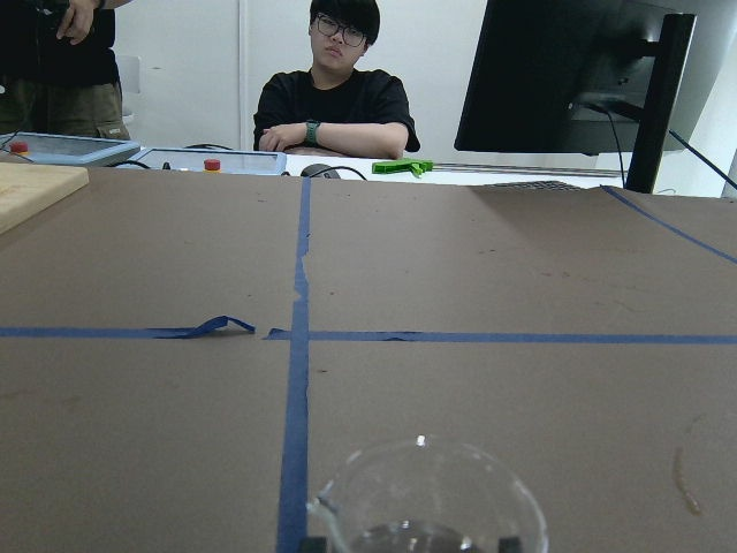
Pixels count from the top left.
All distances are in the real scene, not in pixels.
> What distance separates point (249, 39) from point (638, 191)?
I get 198.1 cm.
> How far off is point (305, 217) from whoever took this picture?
Approximately 52.8 cm.
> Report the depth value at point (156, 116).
It's 237.3 cm away.
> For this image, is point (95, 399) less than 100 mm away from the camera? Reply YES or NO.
NO
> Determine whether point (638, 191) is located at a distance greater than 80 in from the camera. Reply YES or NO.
NO
